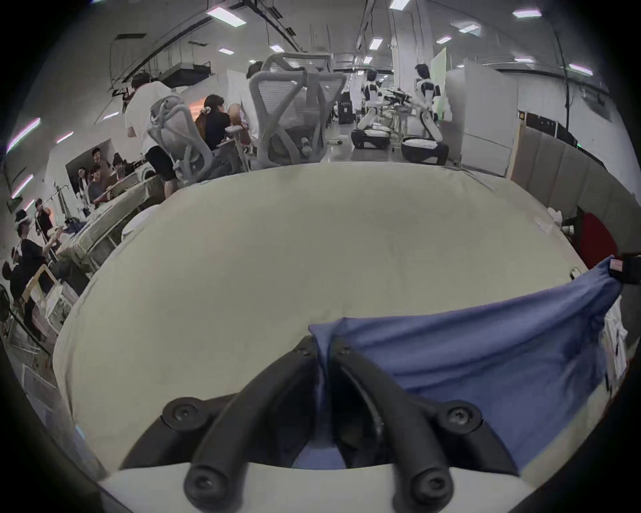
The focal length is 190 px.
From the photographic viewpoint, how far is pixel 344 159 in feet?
8.41

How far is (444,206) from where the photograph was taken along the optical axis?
17.20 inches

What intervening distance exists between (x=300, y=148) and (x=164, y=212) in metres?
0.80

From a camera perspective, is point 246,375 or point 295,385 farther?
point 246,375

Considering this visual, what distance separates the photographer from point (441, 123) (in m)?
2.35

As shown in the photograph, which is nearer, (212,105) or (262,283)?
(262,283)

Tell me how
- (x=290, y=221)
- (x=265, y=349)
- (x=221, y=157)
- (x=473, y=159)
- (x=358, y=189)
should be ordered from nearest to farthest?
(x=265, y=349) < (x=290, y=221) < (x=358, y=189) < (x=221, y=157) < (x=473, y=159)

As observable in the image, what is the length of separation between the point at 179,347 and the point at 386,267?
35.4cm

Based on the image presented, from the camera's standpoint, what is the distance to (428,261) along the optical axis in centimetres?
29.9

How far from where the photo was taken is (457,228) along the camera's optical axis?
36.3 centimetres

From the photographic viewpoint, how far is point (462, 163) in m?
2.15

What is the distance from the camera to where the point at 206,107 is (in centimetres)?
107.0

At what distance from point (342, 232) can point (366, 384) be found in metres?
0.33

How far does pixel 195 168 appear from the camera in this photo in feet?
3.76

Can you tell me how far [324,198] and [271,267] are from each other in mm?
277

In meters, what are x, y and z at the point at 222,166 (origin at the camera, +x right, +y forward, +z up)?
(-0.788, 1.286, 0.728)

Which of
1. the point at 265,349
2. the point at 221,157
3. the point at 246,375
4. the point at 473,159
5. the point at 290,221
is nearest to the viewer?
the point at 246,375

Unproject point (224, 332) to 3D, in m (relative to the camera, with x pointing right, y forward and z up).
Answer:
(-0.136, 0.233, -0.107)

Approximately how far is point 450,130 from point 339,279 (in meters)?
3.55

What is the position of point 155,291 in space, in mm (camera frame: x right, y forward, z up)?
(-354, 300, -74)

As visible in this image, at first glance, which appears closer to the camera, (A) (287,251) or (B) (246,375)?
(B) (246,375)

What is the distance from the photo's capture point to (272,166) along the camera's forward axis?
956 mm

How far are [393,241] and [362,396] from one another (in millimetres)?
322
